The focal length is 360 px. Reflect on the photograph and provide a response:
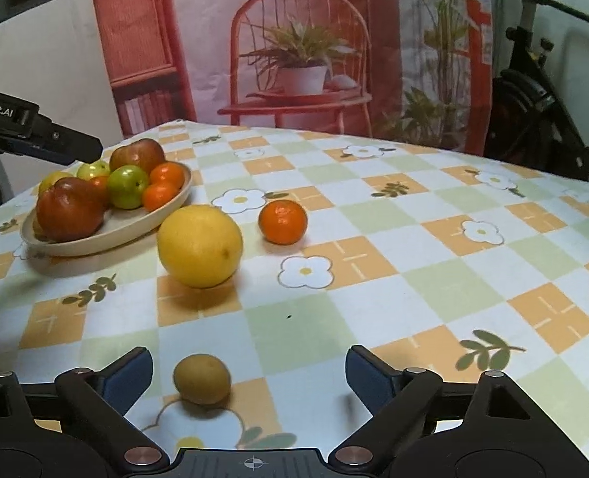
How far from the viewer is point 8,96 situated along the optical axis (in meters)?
0.13

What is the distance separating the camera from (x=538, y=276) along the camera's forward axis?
22.9cm

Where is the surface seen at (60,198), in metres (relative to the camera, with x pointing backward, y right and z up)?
(-0.275, -0.211, 0.041)

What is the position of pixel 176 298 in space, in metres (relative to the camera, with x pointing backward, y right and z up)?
(-0.233, -0.081, -0.041)

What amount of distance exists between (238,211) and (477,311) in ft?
0.74

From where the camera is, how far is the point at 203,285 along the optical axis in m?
0.23

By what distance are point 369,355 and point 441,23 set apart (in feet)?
3.95

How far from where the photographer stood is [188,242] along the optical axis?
21.5cm

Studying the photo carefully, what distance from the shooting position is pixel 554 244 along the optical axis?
0.26 metres

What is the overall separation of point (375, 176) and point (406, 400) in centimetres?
34.0

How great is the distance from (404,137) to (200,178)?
900 mm

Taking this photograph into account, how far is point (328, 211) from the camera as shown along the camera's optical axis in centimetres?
32.7

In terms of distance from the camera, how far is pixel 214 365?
0.513 ft

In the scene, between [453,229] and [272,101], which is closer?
[453,229]

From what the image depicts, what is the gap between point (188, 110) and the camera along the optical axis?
91.1 cm

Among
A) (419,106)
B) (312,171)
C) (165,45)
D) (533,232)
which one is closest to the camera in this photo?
(533,232)

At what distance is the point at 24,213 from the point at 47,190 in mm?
180

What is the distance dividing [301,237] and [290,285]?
6.1 centimetres

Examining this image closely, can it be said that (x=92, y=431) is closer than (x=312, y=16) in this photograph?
Yes

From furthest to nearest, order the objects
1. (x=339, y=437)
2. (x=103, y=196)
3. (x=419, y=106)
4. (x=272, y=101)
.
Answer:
1. (x=419, y=106)
2. (x=272, y=101)
3. (x=103, y=196)
4. (x=339, y=437)

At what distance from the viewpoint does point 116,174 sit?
0.33 m

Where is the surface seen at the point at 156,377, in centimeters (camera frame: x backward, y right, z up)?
(-17.5, -7.5, -7.6)

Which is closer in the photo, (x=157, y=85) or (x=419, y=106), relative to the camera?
(x=157, y=85)
